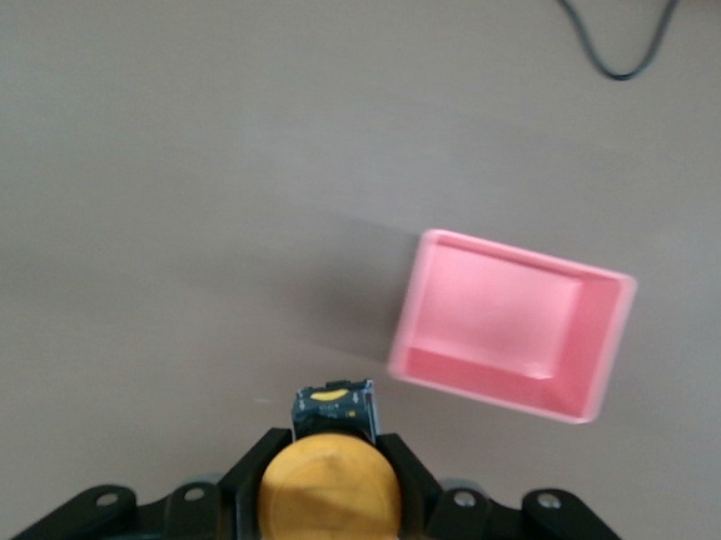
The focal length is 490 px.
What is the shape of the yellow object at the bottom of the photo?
Round, like a disc
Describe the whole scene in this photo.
An empty pink container sits at a tilt on a plain grey surface, with part of a dark cable visible at the top right. At the bottom, black gripper parts surround a round yellow object, with a small dark patterned item just beyond it.
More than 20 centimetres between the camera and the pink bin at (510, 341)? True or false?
True
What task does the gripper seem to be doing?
It seems to be moving a small item, perhaps to put it in the container.
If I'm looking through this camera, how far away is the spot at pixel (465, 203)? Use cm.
39.0 centimetres
